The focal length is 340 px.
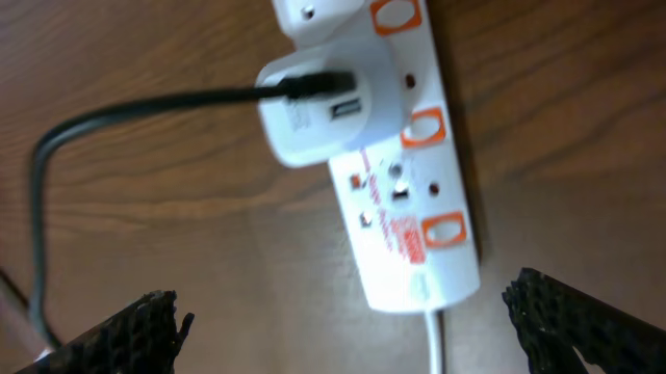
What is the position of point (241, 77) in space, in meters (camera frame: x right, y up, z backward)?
(-0.058, 0.071, -0.221)

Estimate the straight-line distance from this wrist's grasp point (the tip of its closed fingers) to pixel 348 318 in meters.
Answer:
0.16

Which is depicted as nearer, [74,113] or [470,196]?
[470,196]

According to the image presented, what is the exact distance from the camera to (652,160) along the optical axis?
0.509 feet

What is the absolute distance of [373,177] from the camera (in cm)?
18.0

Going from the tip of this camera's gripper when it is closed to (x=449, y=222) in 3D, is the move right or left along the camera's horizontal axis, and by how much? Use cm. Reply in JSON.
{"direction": "right", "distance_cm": 6.2}

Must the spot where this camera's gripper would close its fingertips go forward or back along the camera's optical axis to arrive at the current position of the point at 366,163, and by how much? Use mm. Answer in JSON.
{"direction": "forward", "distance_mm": 84}

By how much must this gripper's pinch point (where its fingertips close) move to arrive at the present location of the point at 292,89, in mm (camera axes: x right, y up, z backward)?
(-11, 64, -10)

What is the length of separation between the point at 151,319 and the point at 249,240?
6.82 inches

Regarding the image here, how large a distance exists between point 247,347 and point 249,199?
0.462ft

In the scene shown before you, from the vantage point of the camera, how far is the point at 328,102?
0.468ft

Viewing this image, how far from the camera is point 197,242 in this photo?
0.28m

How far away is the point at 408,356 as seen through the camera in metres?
0.23

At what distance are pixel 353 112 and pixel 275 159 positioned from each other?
103mm

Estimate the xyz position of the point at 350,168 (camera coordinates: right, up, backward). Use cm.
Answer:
(1.1, 0.9, -18.4)

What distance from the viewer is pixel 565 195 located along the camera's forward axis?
0.564 ft

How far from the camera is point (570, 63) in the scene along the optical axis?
0.16m

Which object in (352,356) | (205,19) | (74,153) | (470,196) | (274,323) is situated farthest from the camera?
(74,153)

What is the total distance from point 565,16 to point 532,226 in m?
0.10

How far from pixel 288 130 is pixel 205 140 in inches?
4.67

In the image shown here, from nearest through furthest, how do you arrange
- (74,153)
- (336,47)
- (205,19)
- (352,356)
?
1. (336,47)
2. (205,19)
3. (352,356)
4. (74,153)

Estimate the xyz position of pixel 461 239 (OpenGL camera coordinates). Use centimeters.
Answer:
(6.9, -2.8, -17.6)

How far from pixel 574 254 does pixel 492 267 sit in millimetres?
41

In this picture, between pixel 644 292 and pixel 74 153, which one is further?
pixel 74 153

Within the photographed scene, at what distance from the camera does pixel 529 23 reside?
0.515 ft

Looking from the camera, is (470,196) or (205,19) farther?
(205,19)

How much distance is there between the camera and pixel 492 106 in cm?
17.2
